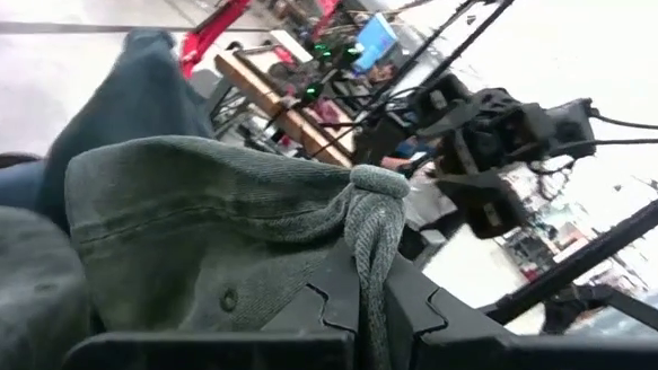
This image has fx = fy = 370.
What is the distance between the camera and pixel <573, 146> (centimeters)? 41.4 centimeters
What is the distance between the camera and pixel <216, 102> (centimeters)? 163.0 centimeters
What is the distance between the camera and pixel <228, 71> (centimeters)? 155.5 centimeters
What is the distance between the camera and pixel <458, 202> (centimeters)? 41.9 centimeters
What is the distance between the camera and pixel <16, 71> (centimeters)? 178.8 centimeters
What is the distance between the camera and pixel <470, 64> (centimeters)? 380.7 centimeters
